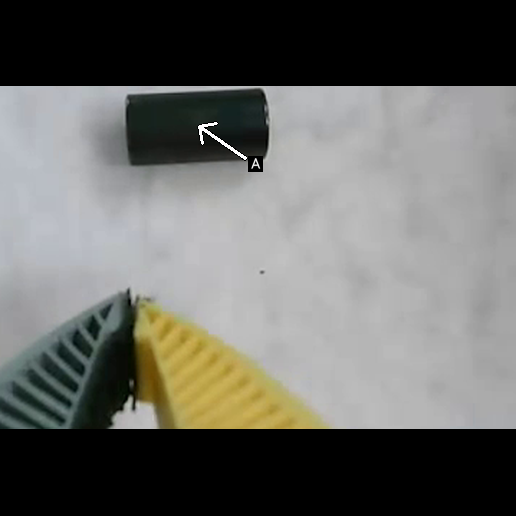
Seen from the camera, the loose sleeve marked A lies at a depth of 15.2 cm.
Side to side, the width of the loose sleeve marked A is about 1.7 cm.
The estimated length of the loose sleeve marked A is 3.4 cm.
